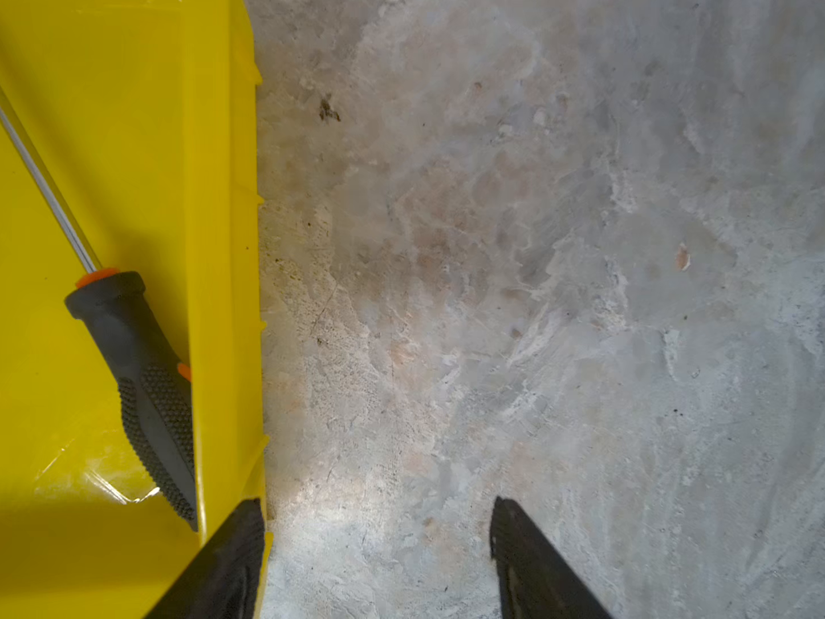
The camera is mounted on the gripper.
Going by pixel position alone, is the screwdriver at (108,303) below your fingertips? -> No.
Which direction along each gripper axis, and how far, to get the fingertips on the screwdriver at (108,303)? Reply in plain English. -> The move is 10 centimetres left, 2 centimetres up and 6 centimetres forward.
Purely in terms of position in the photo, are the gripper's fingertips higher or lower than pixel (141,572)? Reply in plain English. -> In the photo, the gripper's fingertips appear higher than pixel (141,572).
